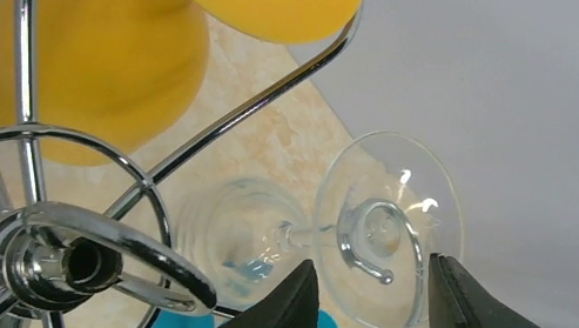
Depth of the spot at pixel <576, 171> from the viewer?
(A) 78.2 centimeters (B) 54.4 centimeters
=> (B) 54.4 centimeters
Tell me which of the spot at pixel <56, 279> and the spot at pixel <283, 17> sits nearer to the lens.
(A) the spot at pixel <56, 279> (B) the spot at pixel <283, 17>
=> (A) the spot at pixel <56, 279>
Which is the more faraway one, the spot at pixel <496, 65> or the spot at pixel <116, 25>?
(A) the spot at pixel <116, 25> (B) the spot at pixel <496, 65>
=> (B) the spot at pixel <496, 65>
What's the z-distance of the spot at pixel <531, 134> from the camera?
(A) 53.6 centimeters (B) 25.4 centimeters
=> (A) 53.6 centimeters
What's the range from the camera to the spot at pixel <327, 98>?
(A) 279.1 centimeters (B) 31.7 centimeters (C) 65.5 centimeters (D) 135.2 centimeters
=> (C) 65.5 centimeters
Find the real distance, not the image one, between the spot at pixel <56, 279> and the spot at pixel <327, 98>.
(A) 113.8 centimeters (B) 13.9 centimeters (C) 28.0 centimeters (D) 56.4 centimeters
=> (D) 56.4 centimeters
